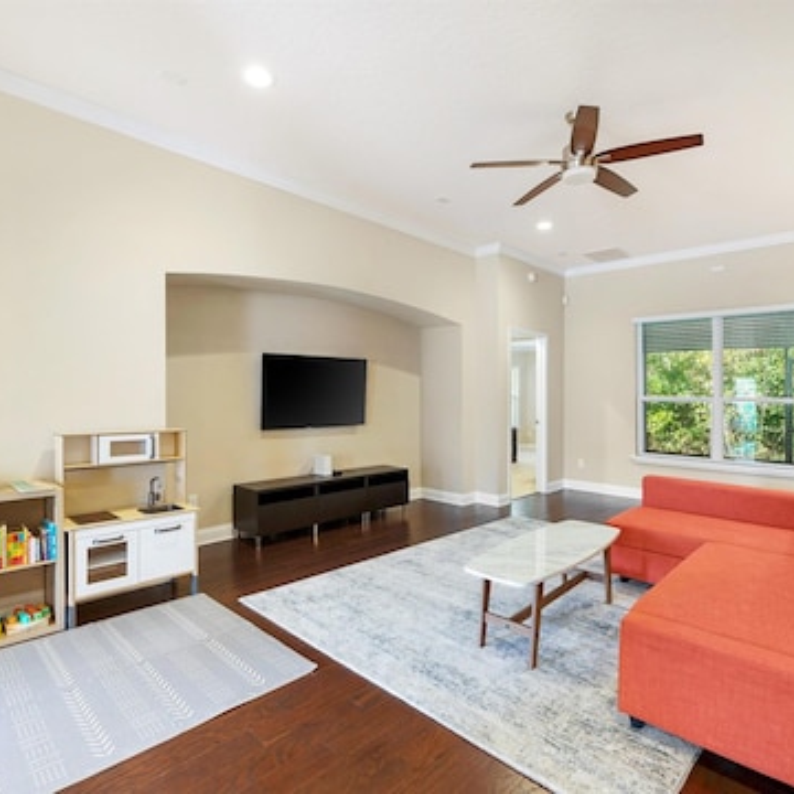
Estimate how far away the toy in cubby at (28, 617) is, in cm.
296.9
